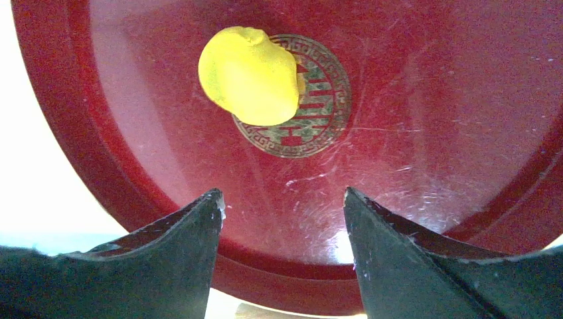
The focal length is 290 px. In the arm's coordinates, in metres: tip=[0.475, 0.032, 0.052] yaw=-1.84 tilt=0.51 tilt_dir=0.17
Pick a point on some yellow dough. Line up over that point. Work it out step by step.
Yellow dough: at (247, 68)
Where the gripper would land: (295, 167)
Error right in the picture: about -0.019 m
Error up in the picture: about 0.061 m
Picture right, in the arm's axes = (cos(yaw), sin(yaw)) = (cos(-1.84), sin(-1.84)) = (-0.266, -0.964)
Picture up, in the arm's axes = (-sin(yaw), cos(yaw)) = (0.964, -0.266)
Move = error right * picture right + error up * picture up = -0.019 * (-0.266, -0.964) + 0.061 * (0.964, -0.266) = (0.064, 0.002) m
Target = tip + move = (0.475, 0.032) + (0.064, 0.002) = (0.539, 0.034) m
Length of the move = sqrt(0.064^2 + 0.002^2) = 0.064 m
Lined up before moving (within 0.02 m)? 0.064 >= 0.02, so no
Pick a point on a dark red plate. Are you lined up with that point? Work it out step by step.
Dark red plate: at (435, 132)
Where the gripper would land: (295, 167)
Error right in the picture: about 0.075 m
Error up in the picture: about 0.029 m
Picture right, in the arm's axes = (cos(yaw), sin(yaw)) = (cos(-1.84), sin(-1.84)) = (-0.266, -0.964)
Picture up, in the arm's axes = (-sin(yaw), cos(yaw)) = (0.964, -0.266)
Move = error right * picture right + error up * picture up = 0.075 * (-0.266, -0.964) + 0.029 * (0.964, -0.266) = (0.008, -0.080) m
Target = tip + move = (0.475, 0.032) + (0.008, -0.080) = (0.483, -0.048) m
Length of the move = sqrt(0.008^2 + (-0.080)^2) = 0.080 m
Lined up (within 0.02 m)? 0.080 >= 0.02, so no
